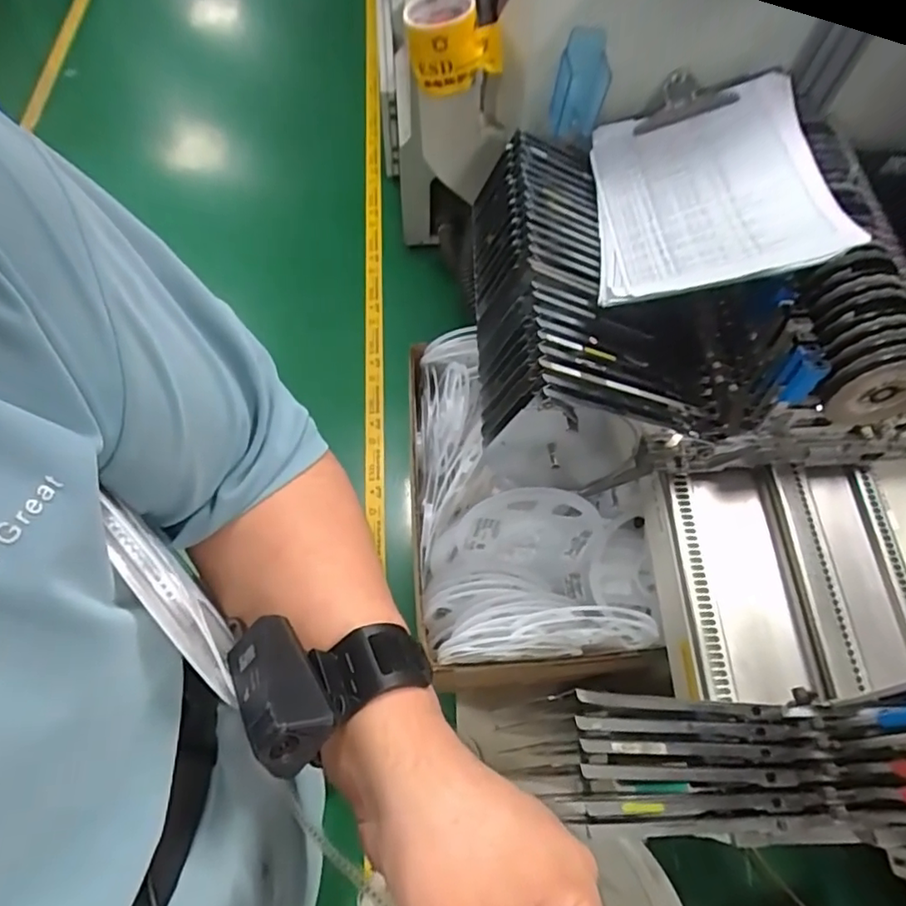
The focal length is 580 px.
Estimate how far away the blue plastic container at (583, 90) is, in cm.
67.6
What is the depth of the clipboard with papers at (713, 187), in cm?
64.0
